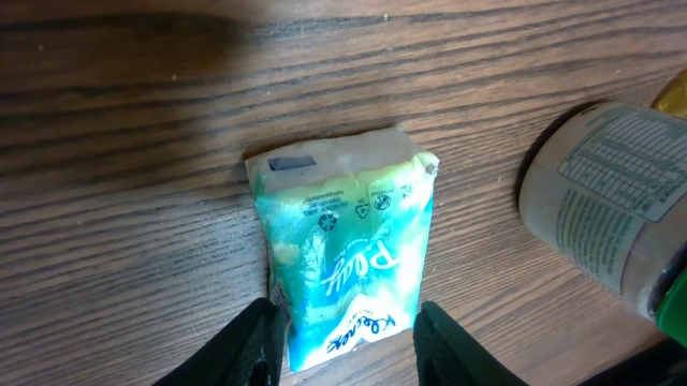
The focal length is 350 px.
What is the distance between the camera and the spot at <262, 296>?
A. 13.3 centimeters B. 20.9 centimeters
A.
whether the spot at <234, 38> is farther from the viewer than the spot at <582, 186>
A. Yes B. No
B.
For this image, determine the depth of the spot at <130, 247>.
A. 10.4 centimeters B. 3.1 centimeters C. 5.7 centimeters
A.
What distance separates the spot at <582, 186> from the spot at <657, 189>?
A. 14.7 centimeters B. 2.1 centimeters C. 4.0 centimeters D. 7.7 centimeters
B.
What's the as-the-crow-flies distance from the spot at <597, 49> to the spot at <130, 247>?
A. 10.2 centimeters B. 5.9 centimeters C. 17.6 centimeters D. 3.4 centimeters
C.
Report the depth value at the spot at <597, 49>.
A. 2.0 centimeters B. 7.0 centimeters C. 3.7 centimeters D. 12.9 centimeters
D.
How far is the spot at <657, 189> from me, looking through this camera?
A. 10.6 centimeters B. 3.1 centimeters C. 19.4 centimeters D. 5.8 centimeters
A.
